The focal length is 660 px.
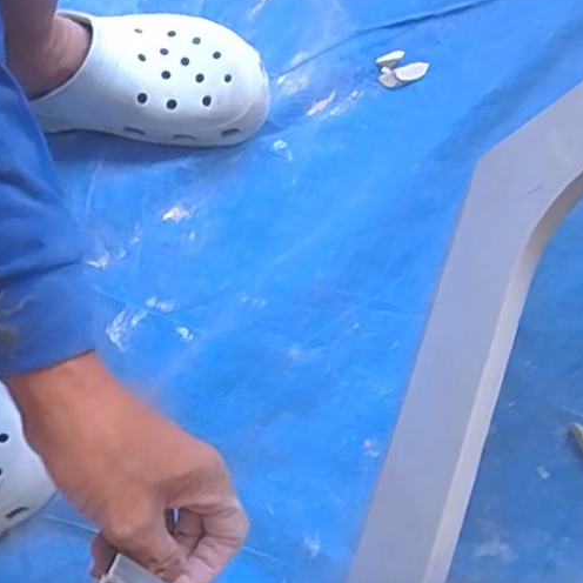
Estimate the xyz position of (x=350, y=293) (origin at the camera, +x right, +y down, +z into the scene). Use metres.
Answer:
(0.050, 0.002, 0.560)

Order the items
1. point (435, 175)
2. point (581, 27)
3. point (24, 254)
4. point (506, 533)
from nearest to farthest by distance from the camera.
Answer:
point (24, 254), point (506, 533), point (435, 175), point (581, 27)

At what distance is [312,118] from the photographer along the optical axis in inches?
24.28

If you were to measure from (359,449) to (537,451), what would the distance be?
14.9 cm

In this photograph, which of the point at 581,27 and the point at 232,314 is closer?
the point at 232,314

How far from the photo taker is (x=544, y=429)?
1.778 ft

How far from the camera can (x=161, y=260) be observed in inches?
22.76

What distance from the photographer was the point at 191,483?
13.82 inches

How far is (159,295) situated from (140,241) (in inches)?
2.06

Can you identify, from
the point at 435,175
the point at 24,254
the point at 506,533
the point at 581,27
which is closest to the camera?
the point at 24,254

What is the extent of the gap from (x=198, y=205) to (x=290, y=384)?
0.598 feet

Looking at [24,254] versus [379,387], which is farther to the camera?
[379,387]

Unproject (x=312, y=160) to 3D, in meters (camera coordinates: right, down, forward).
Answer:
(0.019, -0.118, 0.603)

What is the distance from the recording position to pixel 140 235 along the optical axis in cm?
58.5

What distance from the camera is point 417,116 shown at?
610 mm

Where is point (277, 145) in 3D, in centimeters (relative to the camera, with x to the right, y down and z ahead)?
(-1.2, -13.3, 61.1)

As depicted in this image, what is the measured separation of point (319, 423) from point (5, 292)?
0.298 meters

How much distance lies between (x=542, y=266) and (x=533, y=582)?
10.28 inches

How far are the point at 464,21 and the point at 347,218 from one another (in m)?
0.238

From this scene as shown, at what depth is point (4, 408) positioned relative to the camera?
50.7 cm

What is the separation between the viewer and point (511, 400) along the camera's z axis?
54.4 centimetres

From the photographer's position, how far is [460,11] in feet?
2.102

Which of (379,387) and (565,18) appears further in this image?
(565,18)
